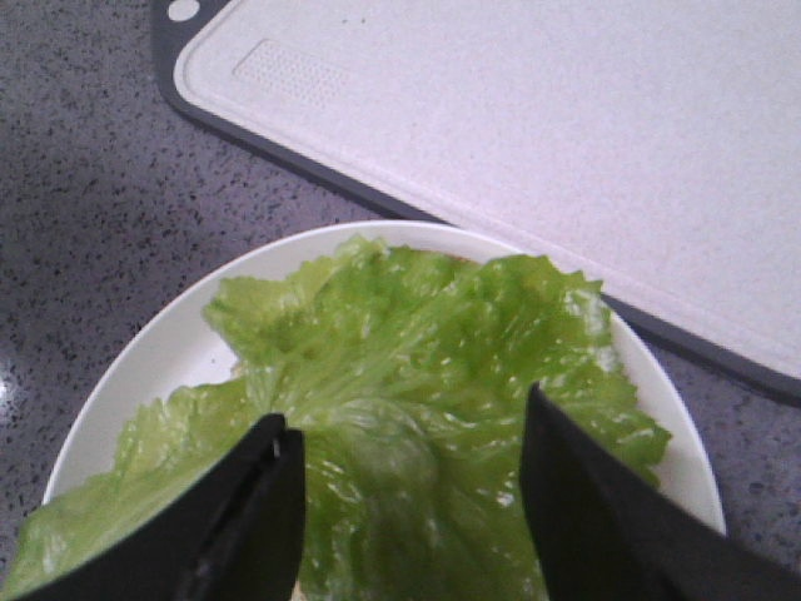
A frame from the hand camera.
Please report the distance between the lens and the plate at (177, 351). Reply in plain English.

Depth: 20.9 centimeters.

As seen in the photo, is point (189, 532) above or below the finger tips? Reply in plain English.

In the photo, point (189, 532) is below the finger tips.

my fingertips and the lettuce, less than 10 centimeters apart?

yes

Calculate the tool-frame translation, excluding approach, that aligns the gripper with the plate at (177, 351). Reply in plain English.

It's 7.8 centimeters left and 2.3 centimeters down.

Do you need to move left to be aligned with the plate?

yes

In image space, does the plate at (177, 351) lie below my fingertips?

No.

